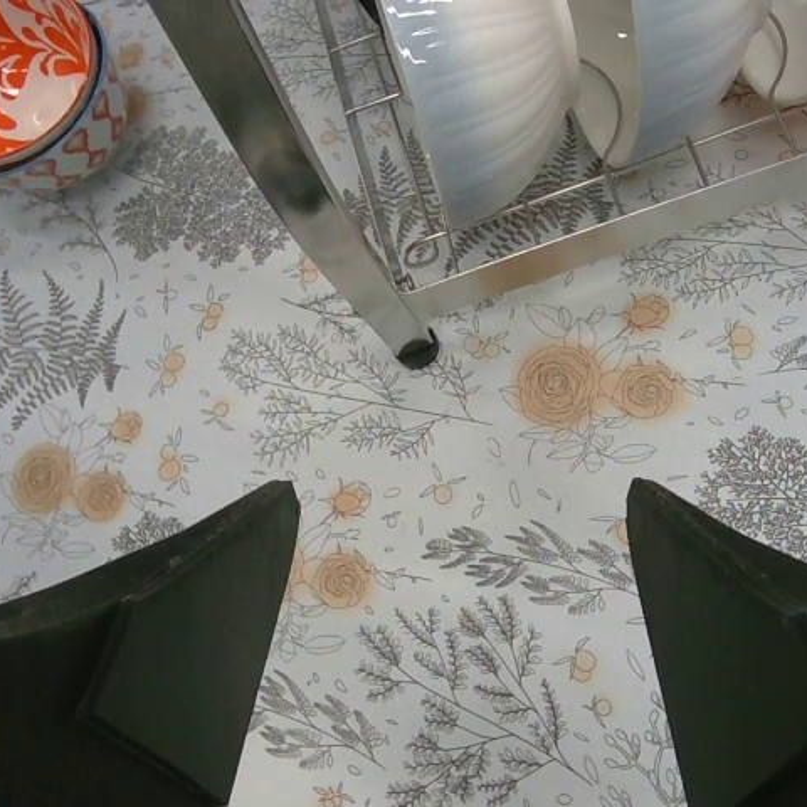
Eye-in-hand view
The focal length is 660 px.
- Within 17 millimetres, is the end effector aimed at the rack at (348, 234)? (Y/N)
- N
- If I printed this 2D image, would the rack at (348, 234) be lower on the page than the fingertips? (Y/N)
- N
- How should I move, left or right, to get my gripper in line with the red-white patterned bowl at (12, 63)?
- left
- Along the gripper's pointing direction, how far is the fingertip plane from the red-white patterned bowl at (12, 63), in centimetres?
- ~32.6 centimetres
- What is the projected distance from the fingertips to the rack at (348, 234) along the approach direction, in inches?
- ~4.3 inches
